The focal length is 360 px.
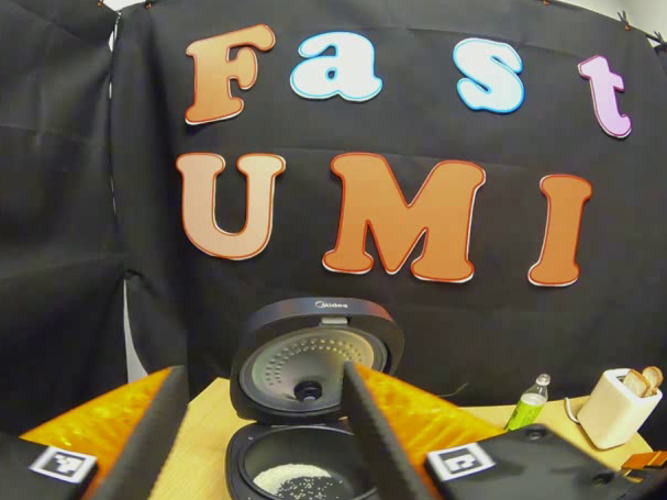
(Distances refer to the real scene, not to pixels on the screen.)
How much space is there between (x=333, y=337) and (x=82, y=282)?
786mm

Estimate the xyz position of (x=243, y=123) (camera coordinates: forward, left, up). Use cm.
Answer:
(86.0, 23.2, 38.5)

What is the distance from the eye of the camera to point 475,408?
0.84 meters

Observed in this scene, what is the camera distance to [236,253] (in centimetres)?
93.6

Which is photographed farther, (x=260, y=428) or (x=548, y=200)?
(x=548, y=200)

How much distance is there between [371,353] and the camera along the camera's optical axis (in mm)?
469

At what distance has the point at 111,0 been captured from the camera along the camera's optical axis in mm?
813

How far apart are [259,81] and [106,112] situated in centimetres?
54.4

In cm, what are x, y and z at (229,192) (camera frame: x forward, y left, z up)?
(90.2, 27.9, 17.5)

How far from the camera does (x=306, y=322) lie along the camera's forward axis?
401mm

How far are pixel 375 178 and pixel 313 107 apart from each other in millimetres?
263

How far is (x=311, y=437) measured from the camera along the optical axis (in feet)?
1.59

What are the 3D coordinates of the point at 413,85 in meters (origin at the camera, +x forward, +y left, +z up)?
(0.787, -0.225, 0.461)

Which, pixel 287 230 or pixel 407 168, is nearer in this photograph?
pixel 407 168

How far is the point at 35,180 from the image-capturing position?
638mm

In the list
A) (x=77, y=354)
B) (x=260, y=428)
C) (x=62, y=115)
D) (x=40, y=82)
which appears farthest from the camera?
(x=77, y=354)

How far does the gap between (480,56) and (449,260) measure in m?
0.61

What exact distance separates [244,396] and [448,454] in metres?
0.45

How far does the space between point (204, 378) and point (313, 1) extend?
1.45m

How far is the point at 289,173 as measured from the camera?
85.8cm

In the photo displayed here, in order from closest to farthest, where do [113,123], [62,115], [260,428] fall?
[260,428] → [62,115] → [113,123]

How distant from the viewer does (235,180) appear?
89.1cm

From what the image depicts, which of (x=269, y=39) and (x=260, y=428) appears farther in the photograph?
(x=269, y=39)
